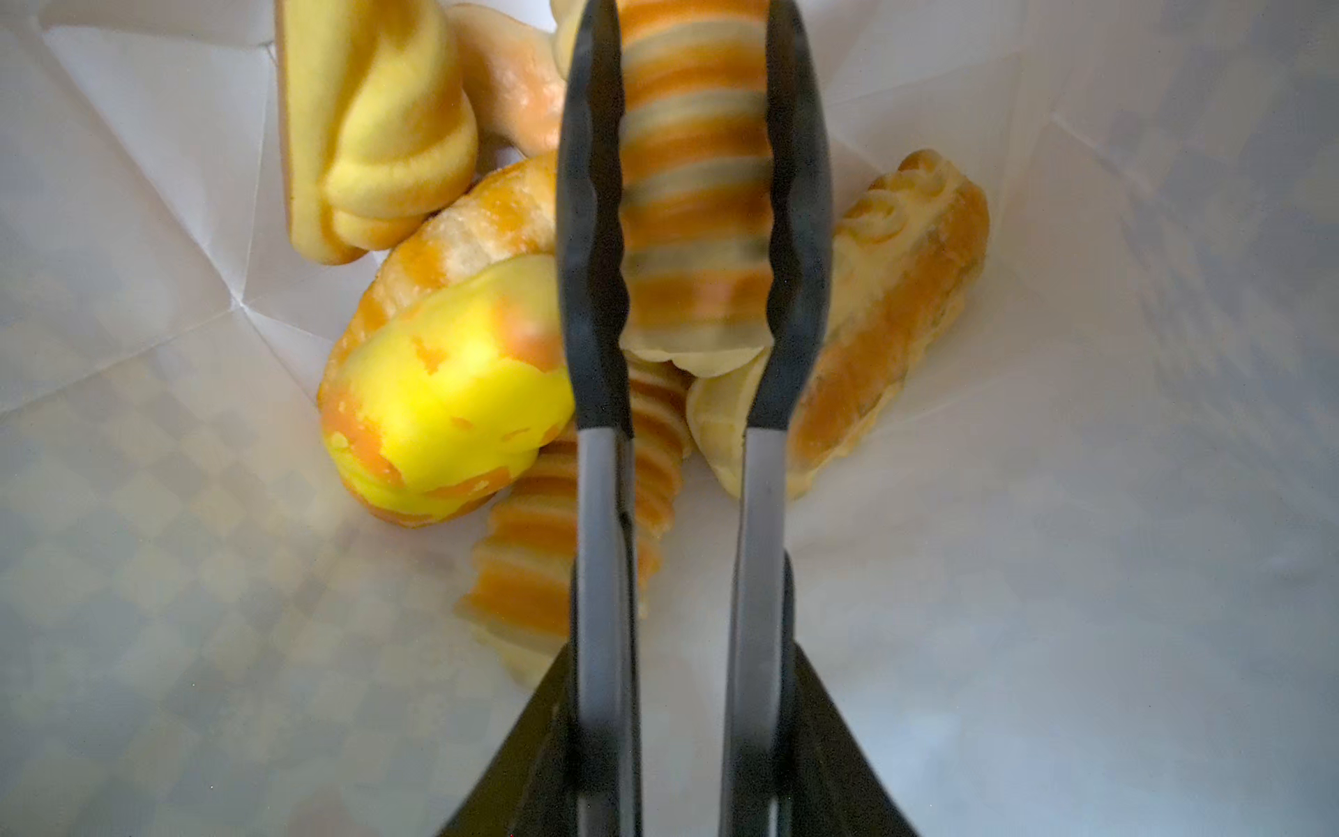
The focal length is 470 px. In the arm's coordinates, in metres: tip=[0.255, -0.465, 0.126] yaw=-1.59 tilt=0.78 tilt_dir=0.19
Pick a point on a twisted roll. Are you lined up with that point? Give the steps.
Twisted roll: pixel (378, 130)
Going straight down, the gripper lands at: (674, 675)
Offset right in the picture ≈ -0.086 m
Offset up in the picture ≈ 0.132 m
Picture right, in the arm's axes = (cos(yaw), sin(yaw)) = (cos(-1.59), sin(-1.59)) = (-0.019, -1.000)
Picture up, in the arm's axes = (-sin(yaw), cos(yaw)) = (1.000, -0.019)
Move = offset right * picture right + offset up * picture up = -0.086 * (-0.019, -1.000) + 0.132 * (1.000, -0.019) = (0.134, 0.083) m
Target = tip + move = (0.255, -0.465) + (0.134, 0.083) = (0.389, -0.382) m
Length of the move = sqrt(0.134^2 + 0.083^2) = 0.158 m
Lined up (within 0.02 m)? 0.158 >= 0.02, so no
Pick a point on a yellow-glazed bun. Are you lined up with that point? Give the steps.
Yellow-glazed bun: pixel (448, 392)
Going straight down, the gripper lands at: (674, 675)
Offset right in the picture ≈ -0.071 m
Offset up in the picture ≈ 0.066 m
Picture right, in the arm's axes = (cos(yaw), sin(yaw)) = (cos(-1.59), sin(-1.59)) = (-0.019, -1.000)
Picture up, in the arm's axes = (-sin(yaw), cos(yaw)) = (1.000, -0.019)
Move = offset right * picture right + offset up * picture up = -0.071 * (-0.019, -1.000) + 0.066 * (1.000, -0.019) = (0.067, 0.070) m
Target = tip + move = (0.255, -0.465) + (0.067, 0.070) = (0.322, -0.395) m
Length of the move = sqrt(0.067^2 + 0.070^2) = 0.097 m
Lined up (within 0.02 m)? 0.097 >= 0.02, so no
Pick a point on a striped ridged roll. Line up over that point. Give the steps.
Striped ridged roll: pixel (695, 217)
Going straight down, the gripper lands at: (674, 675)
Offset right in the picture ≈ 0.006 m
Offset up in the picture ≈ 0.095 m
Picture right, in the arm's axes = (cos(yaw), sin(yaw)) = (cos(-1.59), sin(-1.59)) = (-0.019, -1.000)
Picture up, in the arm's axes = (-sin(yaw), cos(yaw)) = (1.000, -0.019)
Move = offset right * picture right + offset up * picture up = 0.006 * (-0.019, -1.000) + 0.095 * (1.000, -0.019) = (0.095, -0.008) m
Target = tip + move = (0.255, -0.465) + (0.095, -0.008) = (0.350, -0.473) m
Length of the move = sqrt(0.095^2 + (-0.008)^2) = 0.095 m
Already lined up (within 0.02 m)? 0.095 >= 0.02, so no
